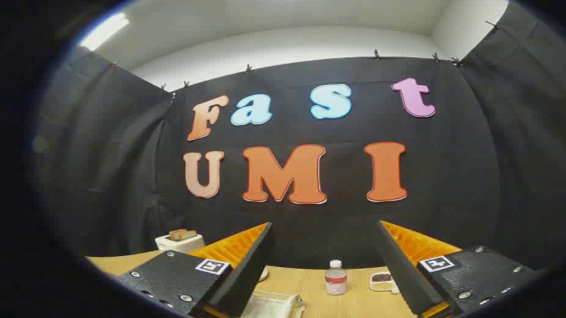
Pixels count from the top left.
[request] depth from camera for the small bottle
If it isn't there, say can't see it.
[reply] 53.2 centimetres
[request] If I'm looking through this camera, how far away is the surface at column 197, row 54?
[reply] 163.8 centimetres
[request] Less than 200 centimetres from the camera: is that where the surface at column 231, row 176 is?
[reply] Yes
